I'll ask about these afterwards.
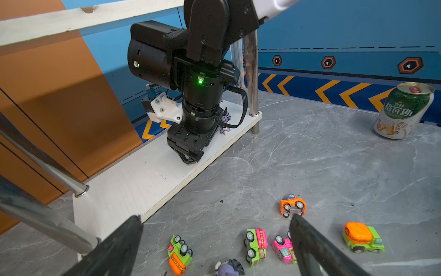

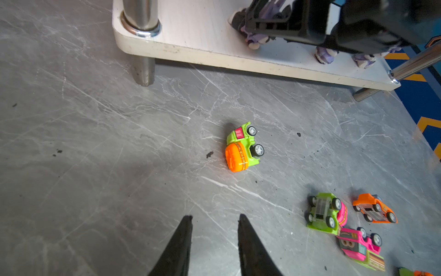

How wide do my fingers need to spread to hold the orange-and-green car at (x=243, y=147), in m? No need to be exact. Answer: roughly 0.04 m
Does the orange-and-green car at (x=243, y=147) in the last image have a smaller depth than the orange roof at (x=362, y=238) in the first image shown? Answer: yes
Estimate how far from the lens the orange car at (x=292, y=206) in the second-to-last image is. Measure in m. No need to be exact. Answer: roughly 0.29 m
